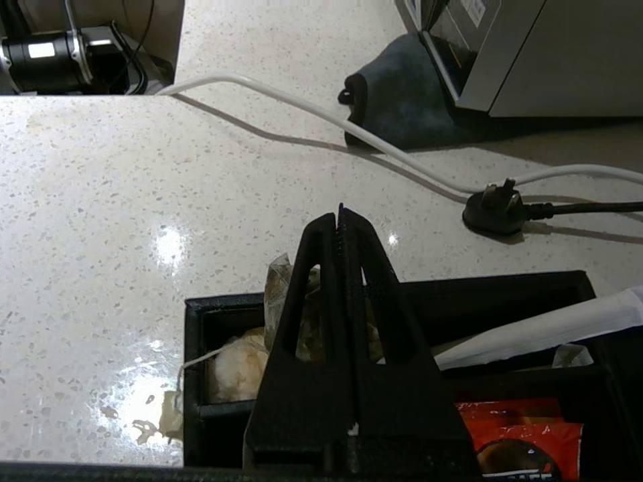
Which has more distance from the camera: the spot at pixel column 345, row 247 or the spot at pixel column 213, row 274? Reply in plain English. The farther one is the spot at pixel column 213, row 274.
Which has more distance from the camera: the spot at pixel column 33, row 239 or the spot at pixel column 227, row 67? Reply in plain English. The farther one is the spot at pixel column 227, row 67.
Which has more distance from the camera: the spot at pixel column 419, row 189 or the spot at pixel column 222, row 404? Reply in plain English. The farther one is the spot at pixel column 419, row 189.
